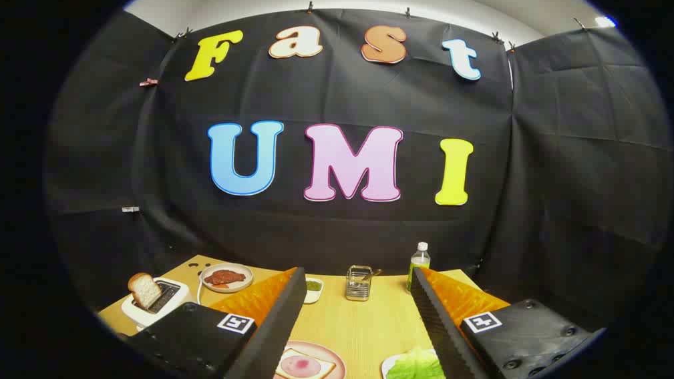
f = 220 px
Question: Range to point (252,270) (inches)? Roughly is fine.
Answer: 32 in

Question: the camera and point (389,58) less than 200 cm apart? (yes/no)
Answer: yes

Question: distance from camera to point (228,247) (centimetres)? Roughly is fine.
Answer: 87 cm

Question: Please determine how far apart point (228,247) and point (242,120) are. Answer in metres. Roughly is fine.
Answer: 0.63 m

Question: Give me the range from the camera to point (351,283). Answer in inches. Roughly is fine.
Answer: 25 in

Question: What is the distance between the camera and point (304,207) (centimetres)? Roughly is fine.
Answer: 83 cm

